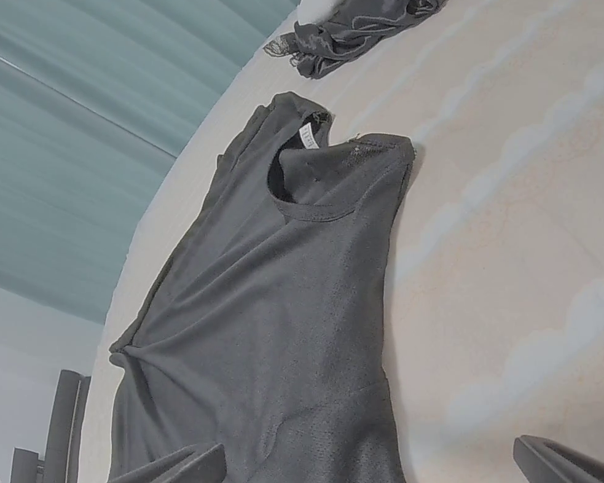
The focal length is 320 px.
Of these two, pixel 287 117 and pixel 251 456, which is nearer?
pixel 251 456

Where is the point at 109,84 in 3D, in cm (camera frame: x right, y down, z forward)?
(-97.8, -79.4, 144.2)

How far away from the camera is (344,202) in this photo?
21.5 centimetres

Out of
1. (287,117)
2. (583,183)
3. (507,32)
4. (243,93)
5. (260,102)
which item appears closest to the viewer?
(583,183)

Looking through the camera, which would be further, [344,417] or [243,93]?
[243,93]

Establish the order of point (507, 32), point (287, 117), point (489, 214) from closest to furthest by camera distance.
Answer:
point (489, 214), point (507, 32), point (287, 117)

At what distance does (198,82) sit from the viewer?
153.2 centimetres

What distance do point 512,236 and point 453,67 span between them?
0.148m

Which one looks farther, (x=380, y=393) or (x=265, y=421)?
(x=265, y=421)

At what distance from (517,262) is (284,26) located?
1.152m

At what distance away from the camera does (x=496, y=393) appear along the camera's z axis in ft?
0.292

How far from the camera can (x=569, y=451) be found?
0.171 feet

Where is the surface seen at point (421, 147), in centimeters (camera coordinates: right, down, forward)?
(7.0, -5.8, 18.1)

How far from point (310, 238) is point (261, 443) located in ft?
0.467

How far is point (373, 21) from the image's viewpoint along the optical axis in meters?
0.293

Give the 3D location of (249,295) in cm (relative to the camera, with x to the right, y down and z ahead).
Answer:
(-4.5, 4.4, 26.6)

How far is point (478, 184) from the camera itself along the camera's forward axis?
0.445 feet

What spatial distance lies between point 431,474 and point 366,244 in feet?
0.391

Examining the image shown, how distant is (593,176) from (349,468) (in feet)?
0.522

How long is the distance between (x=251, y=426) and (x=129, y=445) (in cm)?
34.1

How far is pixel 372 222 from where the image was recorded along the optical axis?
178mm

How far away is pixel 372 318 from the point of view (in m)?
0.148

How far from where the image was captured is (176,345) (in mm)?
357
